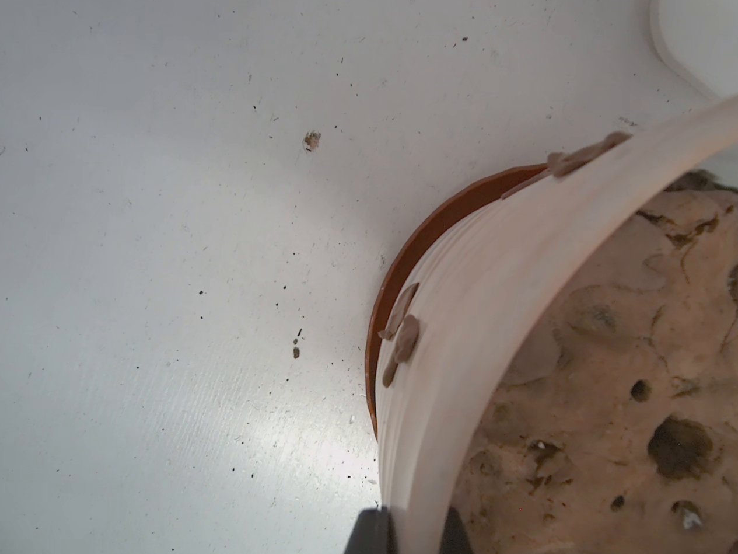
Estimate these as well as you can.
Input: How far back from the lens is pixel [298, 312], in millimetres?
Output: Approximately 234 mm.
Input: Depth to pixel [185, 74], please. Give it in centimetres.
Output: Approximately 22.1 cm.
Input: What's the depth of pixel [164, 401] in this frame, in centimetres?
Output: Approximately 23.2 cm.
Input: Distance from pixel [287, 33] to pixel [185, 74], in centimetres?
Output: Approximately 6.0 cm.
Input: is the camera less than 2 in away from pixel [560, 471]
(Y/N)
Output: N.
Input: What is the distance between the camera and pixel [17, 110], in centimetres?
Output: Approximately 21.7 cm.
